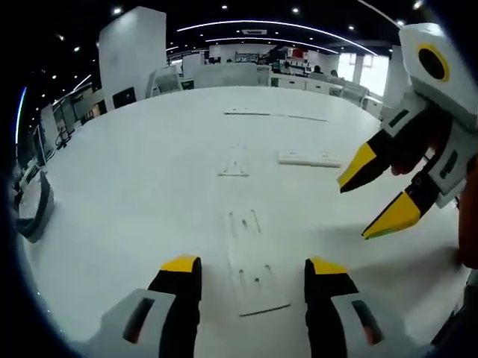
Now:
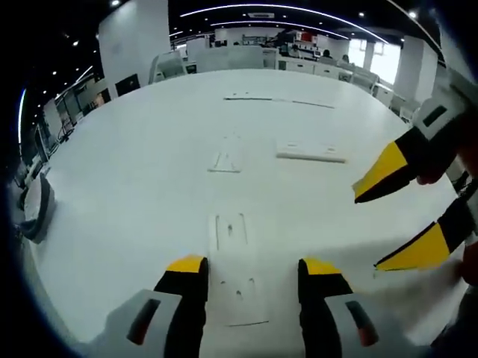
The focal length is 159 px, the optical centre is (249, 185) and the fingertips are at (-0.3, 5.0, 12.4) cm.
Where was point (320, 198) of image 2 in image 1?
[320, 196]
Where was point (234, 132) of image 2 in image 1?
[239, 143]
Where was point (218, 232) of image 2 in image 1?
[232, 226]
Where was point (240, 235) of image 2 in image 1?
[254, 228]
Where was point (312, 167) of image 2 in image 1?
[311, 171]
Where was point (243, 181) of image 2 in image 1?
[251, 184]
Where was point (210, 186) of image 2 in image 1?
[221, 189]
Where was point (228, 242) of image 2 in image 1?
[242, 234]
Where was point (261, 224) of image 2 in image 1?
[272, 219]
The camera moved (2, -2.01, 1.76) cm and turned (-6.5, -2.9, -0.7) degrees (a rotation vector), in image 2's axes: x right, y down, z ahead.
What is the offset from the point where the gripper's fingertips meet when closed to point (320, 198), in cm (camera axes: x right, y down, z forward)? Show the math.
Same point in image 1: (320, 196)
Lens distortion: small
Without the rotation = (320, 196) rotated by (6.5, 2.9, 0.7) degrees = (330, 179)
Parallax in y = 179 - 198 = -19 px
Pixels from centre = 179 - 185 = -6 px
Depth = (focal length * move down - pixels from centre * move ahead) / parallax = (159 * (-2.01) - (-6) * 1.76) / (-19) = (-319.59 - (-10.56)) / (-19) = -309.03 / (-19) = 16.3 cm
Right of the camera: about 7.8 cm
Down from the camera: about 1.5 cm
From the fingertips = (right, down, depth) - fingertips = (7.8, 1.5, 16.3) - (-0.3, 5.0, 12.4) = (8.1, -3.5, 3.9) cm
Is that point where the fingertips would close? no
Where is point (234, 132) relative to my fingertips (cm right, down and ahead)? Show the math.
Same point in image 1: (239, 143)
Lens distortion: small
Without the rotation = (239, 143) rotated by (6.5, 2.9, 0.7) degrees = (247, 123)
Parallax in x = 247 - 234 = 13 px
Pixels from centre = 247 - 249 = -2 px
Depth = (focal length * move right - pixels from centre * move ahead) / parallax = (159 * 2 - (-2) * 1.76) / 13 = (318 - (-3.52)) / 13 = 321.52 / 13 = 24.7 cm
Right of the camera: about -2.4 cm
Down from the camera: about -8.6 cm
From the fingertips = (right, down, depth) - fingertips = (-2.4, -8.6, 24.7) - (-0.3, 5.0, 12.4) = (-2.1, -13.6, 12.3) cm
Is that point where the fingertips would close? no
